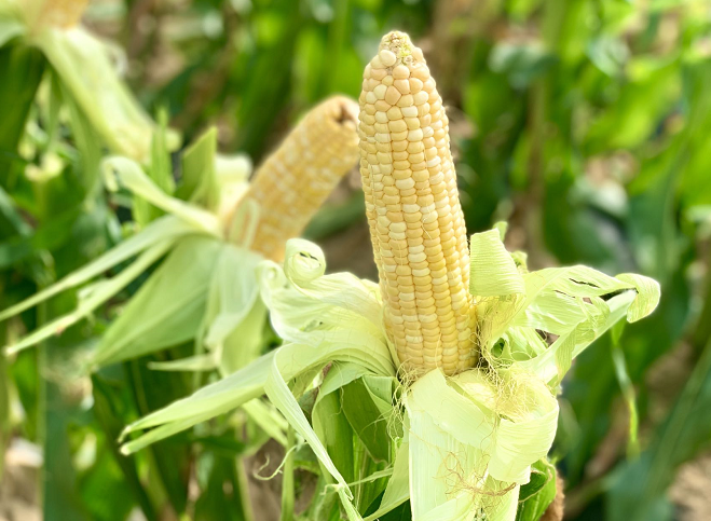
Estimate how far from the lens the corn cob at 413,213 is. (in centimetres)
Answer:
59 cm
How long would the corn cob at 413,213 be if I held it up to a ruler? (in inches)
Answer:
7 in
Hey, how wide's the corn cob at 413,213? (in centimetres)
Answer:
5 cm
